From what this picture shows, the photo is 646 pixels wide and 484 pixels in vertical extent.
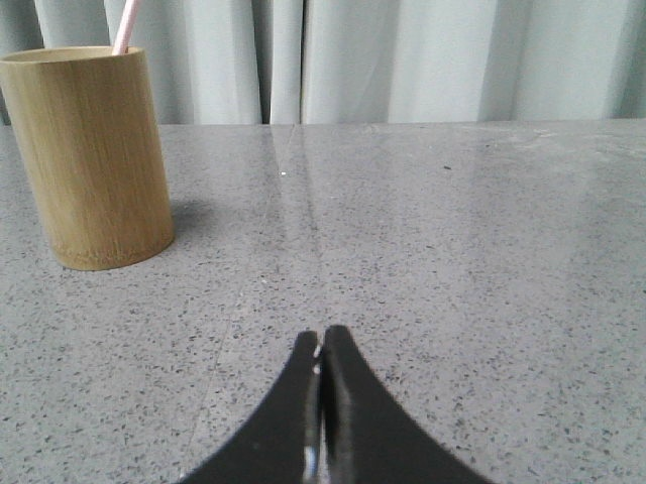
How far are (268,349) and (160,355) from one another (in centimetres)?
5.2

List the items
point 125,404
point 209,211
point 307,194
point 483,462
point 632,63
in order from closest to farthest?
point 483,462 < point 125,404 < point 209,211 < point 307,194 < point 632,63

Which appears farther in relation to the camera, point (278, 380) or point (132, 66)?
point (132, 66)

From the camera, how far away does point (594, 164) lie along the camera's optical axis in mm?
494

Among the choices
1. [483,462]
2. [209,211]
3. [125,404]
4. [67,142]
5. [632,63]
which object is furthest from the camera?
[632,63]

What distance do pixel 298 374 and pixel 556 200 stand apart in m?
0.385

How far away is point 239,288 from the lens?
0.975 ft

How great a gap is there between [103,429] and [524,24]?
64.2 centimetres

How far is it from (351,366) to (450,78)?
0.622 metres

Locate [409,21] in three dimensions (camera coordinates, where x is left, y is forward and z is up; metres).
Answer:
(-0.114, 0.637, 0.266)

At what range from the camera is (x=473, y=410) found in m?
0.209

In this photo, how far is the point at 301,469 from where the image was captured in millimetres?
63

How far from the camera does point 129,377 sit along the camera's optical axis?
0.230 meters

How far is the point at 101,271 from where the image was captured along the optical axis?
31.7 centimetres

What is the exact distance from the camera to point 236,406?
21.3cm

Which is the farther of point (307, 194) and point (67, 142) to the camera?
point (307, 194)

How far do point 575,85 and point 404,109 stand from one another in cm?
21.8

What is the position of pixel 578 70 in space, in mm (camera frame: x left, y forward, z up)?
(-329, 637, 204)

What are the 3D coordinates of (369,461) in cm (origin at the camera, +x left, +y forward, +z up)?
(-0.6, 6.4, -3.0)

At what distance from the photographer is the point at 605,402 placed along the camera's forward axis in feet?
0.695

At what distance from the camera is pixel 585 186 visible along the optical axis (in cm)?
44.3

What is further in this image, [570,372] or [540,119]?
[540,119]

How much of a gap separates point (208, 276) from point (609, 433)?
0.221 meters
